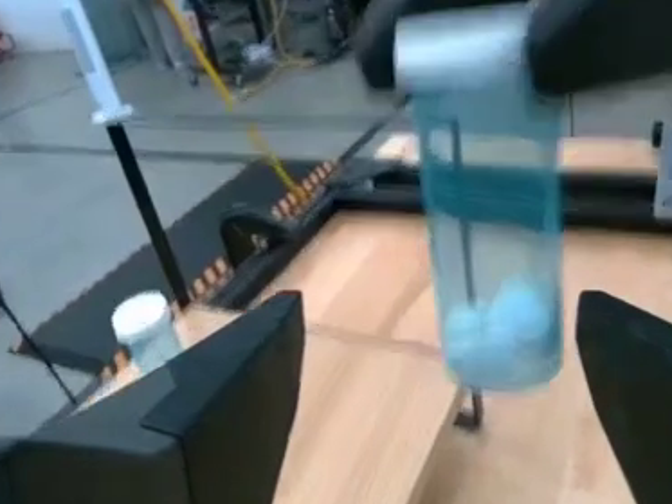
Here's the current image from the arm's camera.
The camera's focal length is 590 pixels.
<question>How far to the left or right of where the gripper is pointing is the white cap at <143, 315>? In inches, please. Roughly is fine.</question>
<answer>left: 5</answer>
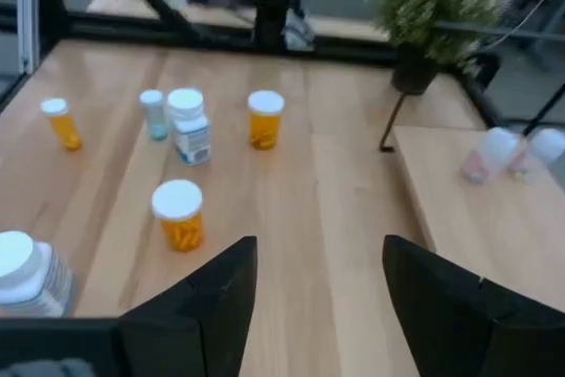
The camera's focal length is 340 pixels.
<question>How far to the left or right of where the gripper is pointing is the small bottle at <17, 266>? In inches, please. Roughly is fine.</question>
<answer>left: 8</answer>
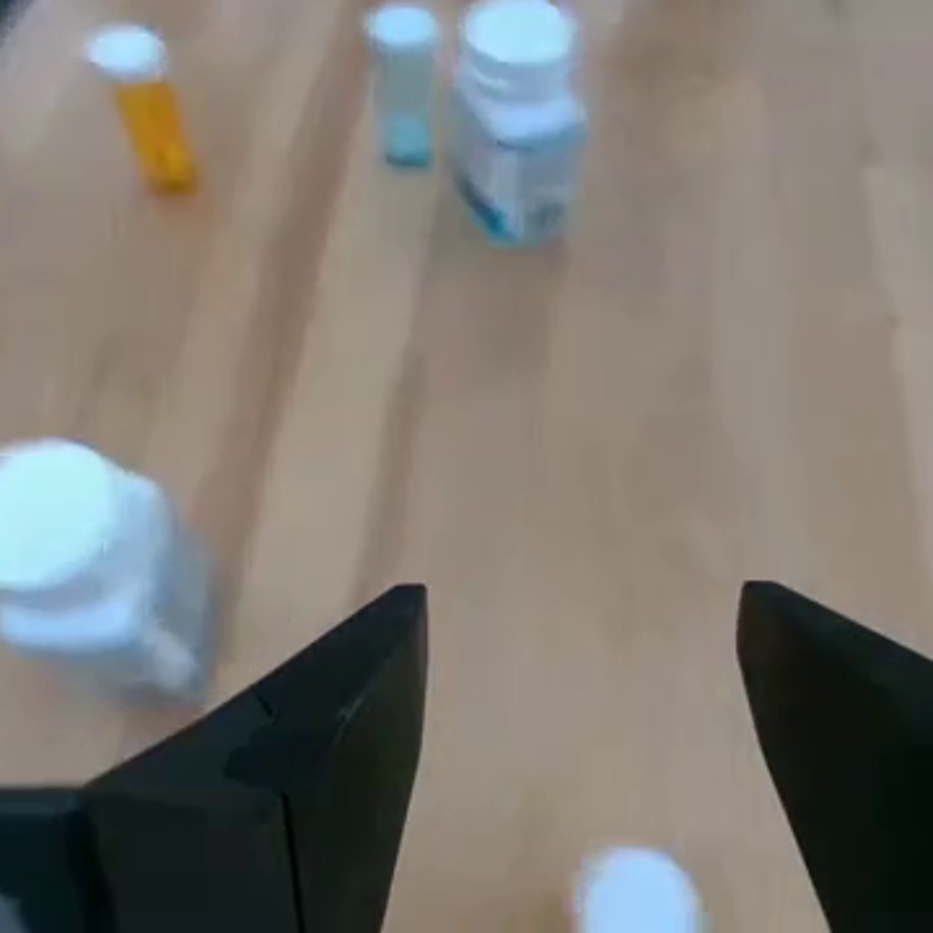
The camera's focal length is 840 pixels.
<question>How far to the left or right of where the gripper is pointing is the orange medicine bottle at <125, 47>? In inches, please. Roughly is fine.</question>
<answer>left: 6</answer>
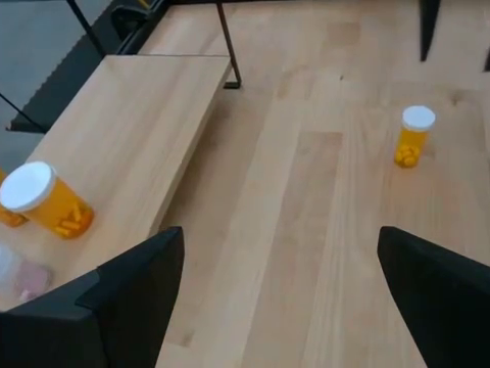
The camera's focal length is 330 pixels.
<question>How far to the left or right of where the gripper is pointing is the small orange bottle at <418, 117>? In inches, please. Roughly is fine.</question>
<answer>right: 5</answer>
